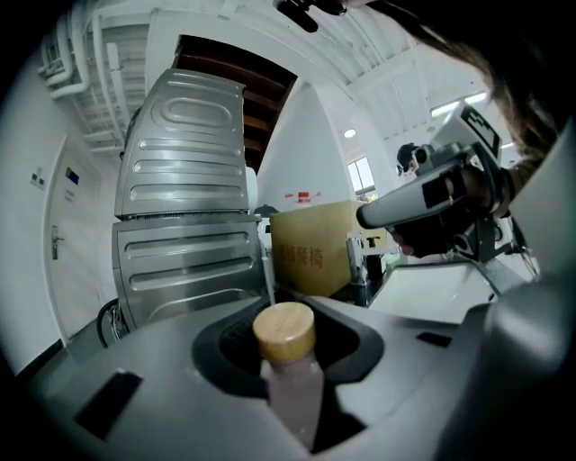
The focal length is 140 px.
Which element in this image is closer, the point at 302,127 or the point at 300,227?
the point at 300,227

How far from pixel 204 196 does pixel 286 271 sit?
55.5 cm

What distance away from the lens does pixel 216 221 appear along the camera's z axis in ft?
1.386

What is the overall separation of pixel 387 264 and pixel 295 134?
1492 millimetres

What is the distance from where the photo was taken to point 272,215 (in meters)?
0.839

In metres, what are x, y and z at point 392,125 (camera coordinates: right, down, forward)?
(2.104, -2.126, 1.918)

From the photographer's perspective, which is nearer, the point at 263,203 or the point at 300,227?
the point at 300,227

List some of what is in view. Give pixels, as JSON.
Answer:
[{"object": "round light-wood cap", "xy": [285, 331]}, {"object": "small pale translucent bottle", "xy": [293, 396]}]

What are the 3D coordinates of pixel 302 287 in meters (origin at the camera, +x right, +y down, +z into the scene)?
(0.072, 0.287, 0.652)

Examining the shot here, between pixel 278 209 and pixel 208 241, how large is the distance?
1332 mm

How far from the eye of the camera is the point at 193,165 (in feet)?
1.270

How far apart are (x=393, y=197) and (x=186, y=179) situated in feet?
1.717

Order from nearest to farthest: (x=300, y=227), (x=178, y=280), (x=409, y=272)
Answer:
1. (x=178, y=280)
2. (x=409, y=272)
3. (x=300, y=227)

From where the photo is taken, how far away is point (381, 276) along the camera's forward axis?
393 mm

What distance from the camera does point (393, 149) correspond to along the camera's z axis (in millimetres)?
2610

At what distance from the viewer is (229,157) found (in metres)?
0.475

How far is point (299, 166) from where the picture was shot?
1334 millimetres

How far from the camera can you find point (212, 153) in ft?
1.419
